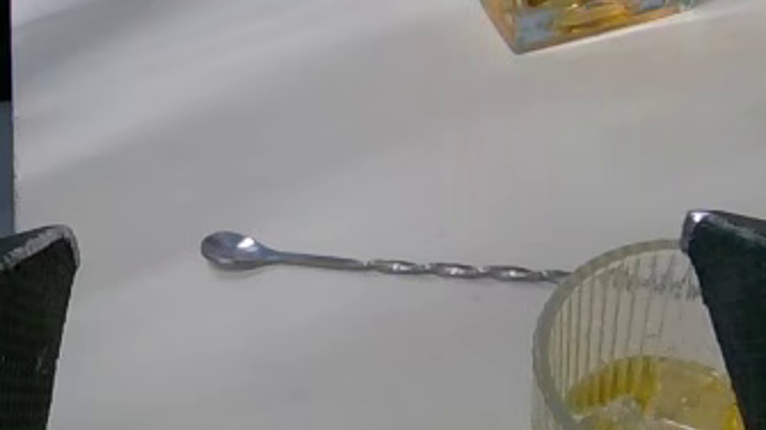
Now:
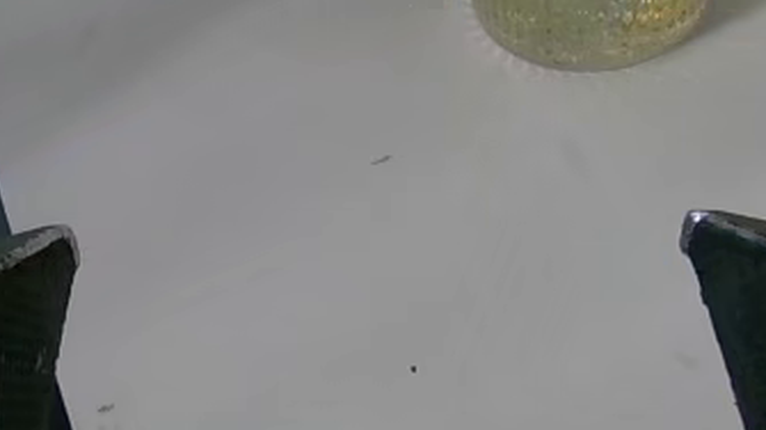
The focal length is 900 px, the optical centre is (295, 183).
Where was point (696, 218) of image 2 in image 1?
on the gripper
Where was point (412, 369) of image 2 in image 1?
out of view
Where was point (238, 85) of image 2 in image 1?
out of view
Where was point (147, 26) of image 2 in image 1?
out of view
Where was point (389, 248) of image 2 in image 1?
out of view
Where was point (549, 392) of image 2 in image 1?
out of view
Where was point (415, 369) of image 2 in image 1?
out of view
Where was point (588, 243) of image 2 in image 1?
out of view
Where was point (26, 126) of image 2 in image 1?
out of view
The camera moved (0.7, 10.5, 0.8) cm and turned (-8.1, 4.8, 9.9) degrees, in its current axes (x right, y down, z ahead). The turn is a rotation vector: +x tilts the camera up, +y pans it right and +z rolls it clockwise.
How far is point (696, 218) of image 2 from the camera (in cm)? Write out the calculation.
Same point in image 1: it moves with the camera, so can't triangulate
Depth ≈ 10.5 cm
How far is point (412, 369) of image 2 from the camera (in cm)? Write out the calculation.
Same point in image 1: out of view, so can't triangulate
Depth ≈ 20.6 cm
